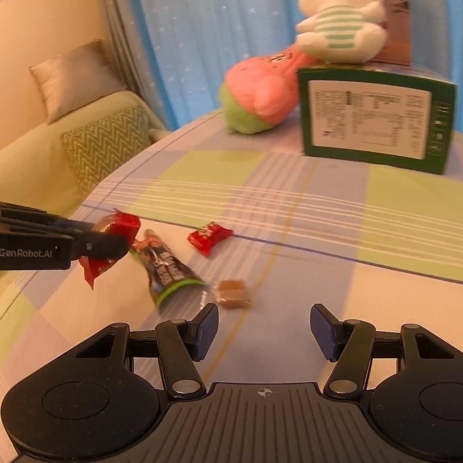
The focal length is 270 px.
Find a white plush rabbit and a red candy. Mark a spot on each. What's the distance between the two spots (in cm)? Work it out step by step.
White plush rabbit: pixel (341, 30), depth ≈ 24.7 cm
Red candy: pixel (208, 235), depth ≈ 25.1 cm
Gap across the image ≈ 30.1 cm
Depth gap = 25.1 - 24.7 = 0.4 cm
Straight-line distance = √(gap across the image² + depth gap²) = √(30.1² + 0.4²) = 30.1 cm
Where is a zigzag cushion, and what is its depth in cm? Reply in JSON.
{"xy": [96, 148], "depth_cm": 92.0}
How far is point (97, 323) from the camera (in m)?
0.210
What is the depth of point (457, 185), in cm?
27.7
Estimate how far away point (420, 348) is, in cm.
7.5
